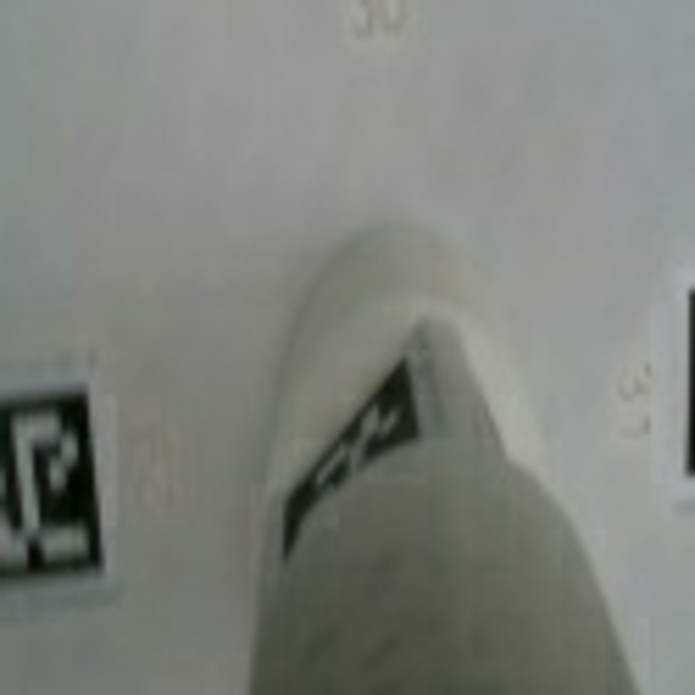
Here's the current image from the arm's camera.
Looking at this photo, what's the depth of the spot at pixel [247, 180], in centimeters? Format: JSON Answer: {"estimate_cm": 15.0}
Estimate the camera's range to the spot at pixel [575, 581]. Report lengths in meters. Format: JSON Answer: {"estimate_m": 0.081}
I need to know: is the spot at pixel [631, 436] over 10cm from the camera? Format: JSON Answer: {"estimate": true}
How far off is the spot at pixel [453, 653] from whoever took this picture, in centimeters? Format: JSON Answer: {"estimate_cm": 7.2}
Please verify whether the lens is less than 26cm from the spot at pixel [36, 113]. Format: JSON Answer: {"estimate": true}
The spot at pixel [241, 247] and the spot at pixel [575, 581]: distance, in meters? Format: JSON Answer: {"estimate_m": 0.084}
